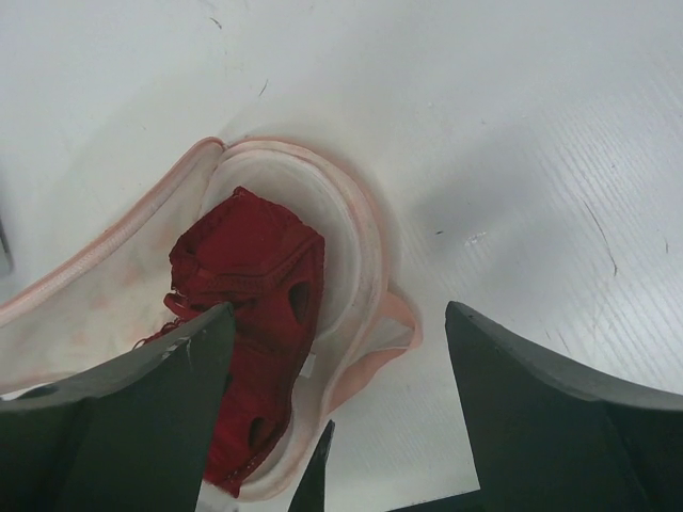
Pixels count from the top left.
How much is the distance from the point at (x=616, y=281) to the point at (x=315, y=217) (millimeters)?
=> 198 millimeters.
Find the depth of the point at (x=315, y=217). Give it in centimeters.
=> 30.9 centimeters.
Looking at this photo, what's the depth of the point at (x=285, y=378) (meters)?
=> 0.303 meters.
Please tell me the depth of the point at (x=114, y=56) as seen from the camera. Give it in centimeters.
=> 36.9 centimeters.
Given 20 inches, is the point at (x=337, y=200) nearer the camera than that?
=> Yep.
